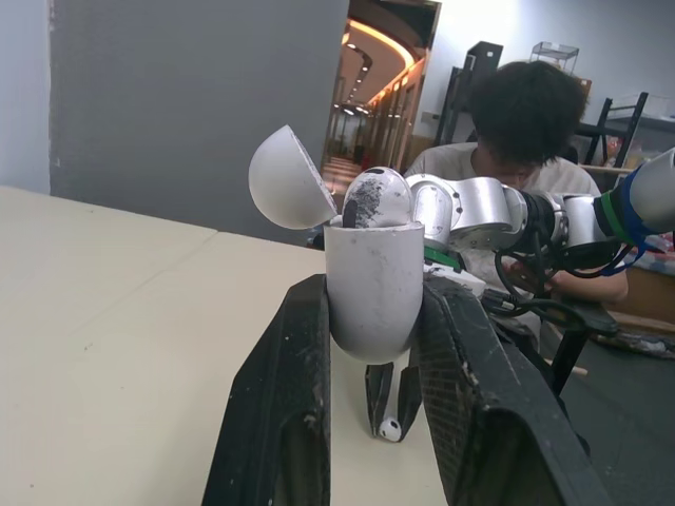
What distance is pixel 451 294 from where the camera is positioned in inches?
3.16

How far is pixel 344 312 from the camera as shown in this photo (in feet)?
0.278

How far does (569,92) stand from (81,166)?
0.947 meters

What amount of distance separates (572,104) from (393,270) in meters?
0.865

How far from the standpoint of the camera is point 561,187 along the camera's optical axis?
0.923 meters

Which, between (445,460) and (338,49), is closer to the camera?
(445,460)

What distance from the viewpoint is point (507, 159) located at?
2.782 feet

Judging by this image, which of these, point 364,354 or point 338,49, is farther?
point 338,49

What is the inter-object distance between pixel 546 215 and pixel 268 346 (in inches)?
14.67

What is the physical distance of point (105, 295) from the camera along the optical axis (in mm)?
410

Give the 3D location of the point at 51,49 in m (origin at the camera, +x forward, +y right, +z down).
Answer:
(0.754, -0.515, -0.365)

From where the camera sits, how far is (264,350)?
6.8 centimetres

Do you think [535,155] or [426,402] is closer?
[426,402]

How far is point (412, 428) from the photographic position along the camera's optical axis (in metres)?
0.306

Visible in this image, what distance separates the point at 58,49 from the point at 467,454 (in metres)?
0.952

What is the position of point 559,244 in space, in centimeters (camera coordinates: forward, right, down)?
(38.4, 21.0, -0.5)

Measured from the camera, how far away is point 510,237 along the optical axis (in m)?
0.362

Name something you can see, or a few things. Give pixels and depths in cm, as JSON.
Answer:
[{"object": "seated earbud", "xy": [375, 198], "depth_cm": 8.1}, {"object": "seated person", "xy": [516, 117], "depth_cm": 79.8}]
